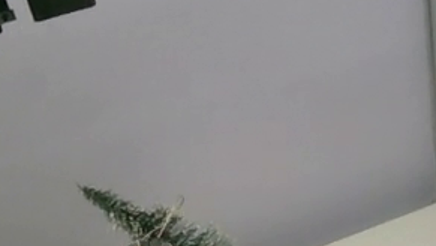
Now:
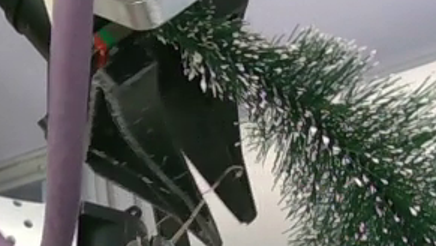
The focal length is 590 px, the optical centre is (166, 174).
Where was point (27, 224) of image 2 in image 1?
out of view
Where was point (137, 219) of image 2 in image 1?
out of view
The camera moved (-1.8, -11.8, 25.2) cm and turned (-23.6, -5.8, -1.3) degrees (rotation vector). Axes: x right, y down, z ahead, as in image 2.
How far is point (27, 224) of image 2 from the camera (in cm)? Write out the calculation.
Match in image 1: out of view, so can't triangulate
Estimated depth ≈ 42.4 cm
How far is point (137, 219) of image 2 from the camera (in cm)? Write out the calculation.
Match in image 1: out of view, so can't triangulate
Estimated depth ≈ 48.0 cm
